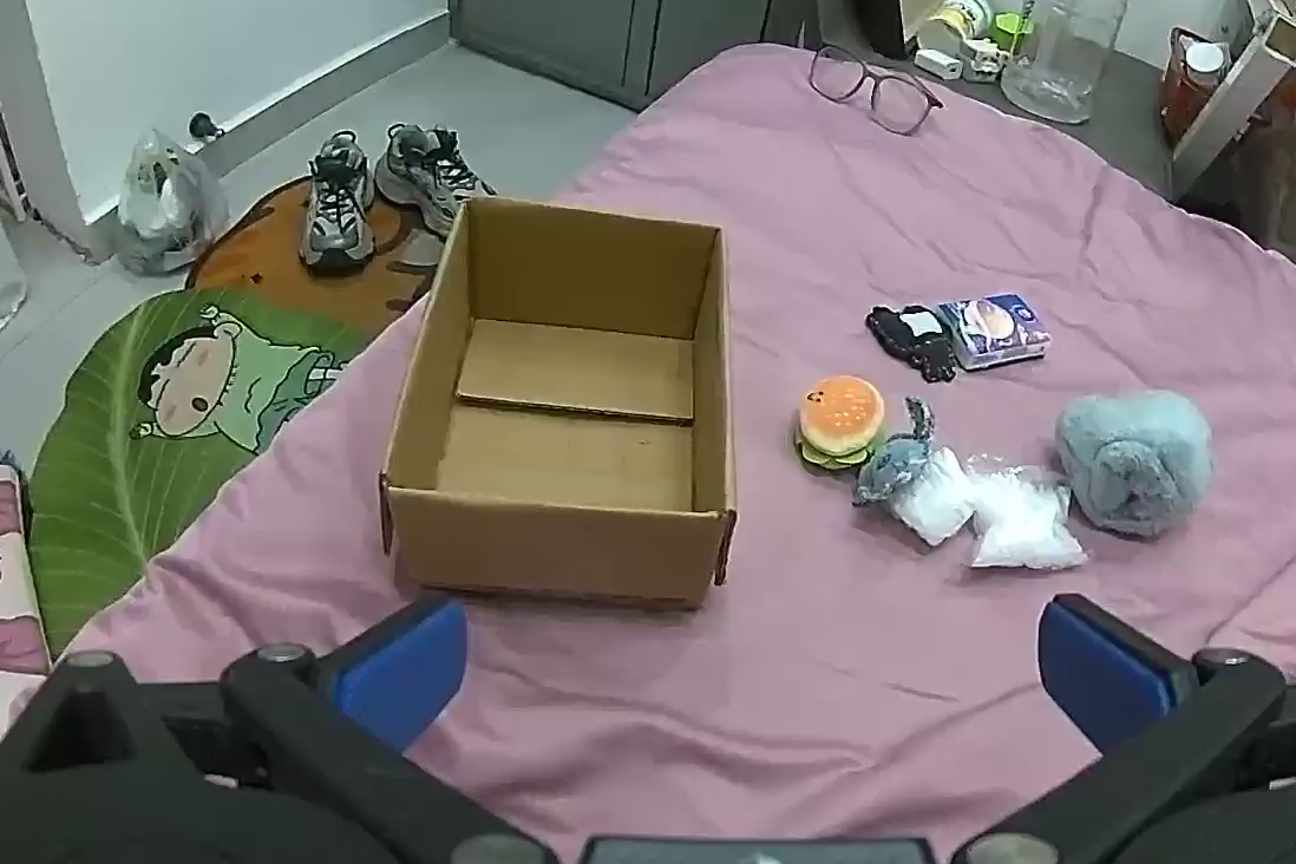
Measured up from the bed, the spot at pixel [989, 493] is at 2.4 cm.
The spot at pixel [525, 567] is 4.3 cm above the bed.
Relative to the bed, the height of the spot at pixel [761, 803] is 0.0 cm.
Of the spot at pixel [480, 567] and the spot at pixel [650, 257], the spot at pixel [650, 257] is higher.
